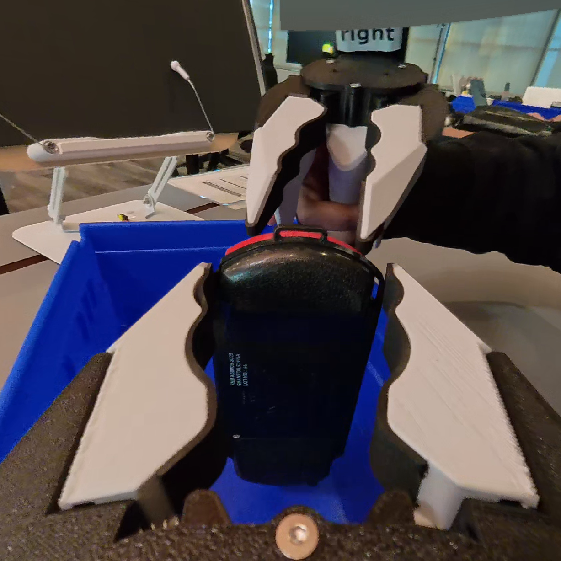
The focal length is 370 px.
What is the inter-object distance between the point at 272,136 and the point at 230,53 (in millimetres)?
440

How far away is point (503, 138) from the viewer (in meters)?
0.359

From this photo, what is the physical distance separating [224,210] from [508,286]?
0.473m

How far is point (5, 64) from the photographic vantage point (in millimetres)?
369

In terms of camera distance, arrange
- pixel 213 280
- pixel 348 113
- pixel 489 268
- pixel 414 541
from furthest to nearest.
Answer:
pixel 489 268
pixel 348 113
pixel 213 280
pixel 414 541

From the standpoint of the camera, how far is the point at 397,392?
7.7cm

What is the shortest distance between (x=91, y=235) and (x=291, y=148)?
0.222 metres

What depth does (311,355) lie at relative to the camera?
137 mm

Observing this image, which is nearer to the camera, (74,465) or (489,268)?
(74,465)

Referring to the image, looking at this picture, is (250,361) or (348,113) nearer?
(250,361)

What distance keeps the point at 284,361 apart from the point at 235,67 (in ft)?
1.733

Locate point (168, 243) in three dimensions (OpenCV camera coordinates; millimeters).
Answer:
(-100, -33, 345)

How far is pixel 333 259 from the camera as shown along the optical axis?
124 millimetres

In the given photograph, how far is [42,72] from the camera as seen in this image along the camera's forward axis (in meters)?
0.388

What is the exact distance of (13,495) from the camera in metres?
0.061

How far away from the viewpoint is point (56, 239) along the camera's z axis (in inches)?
20.24

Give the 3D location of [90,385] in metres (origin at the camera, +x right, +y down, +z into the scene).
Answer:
(-0.041, 0.023, 0.082)

